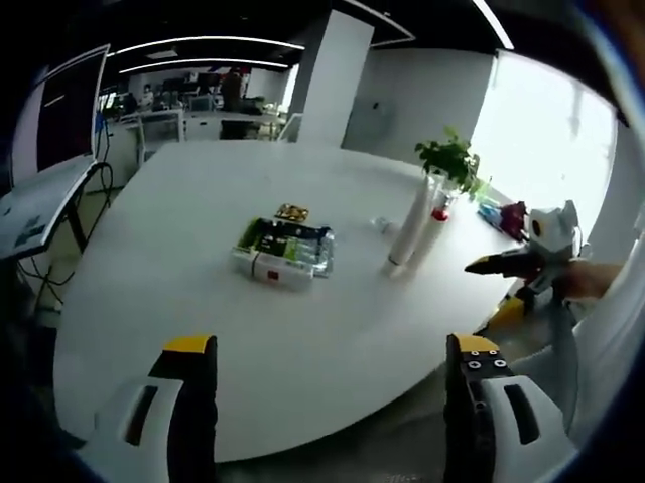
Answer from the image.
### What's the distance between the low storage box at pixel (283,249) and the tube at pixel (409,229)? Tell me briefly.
Roughly 8 in.

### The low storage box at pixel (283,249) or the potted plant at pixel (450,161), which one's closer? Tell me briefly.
It's the low storage box.

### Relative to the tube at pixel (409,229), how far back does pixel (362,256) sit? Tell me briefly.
3 in farther.

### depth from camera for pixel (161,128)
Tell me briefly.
It's 47 in away.

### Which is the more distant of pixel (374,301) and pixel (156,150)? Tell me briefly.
Pixel (156,150) is more distant.

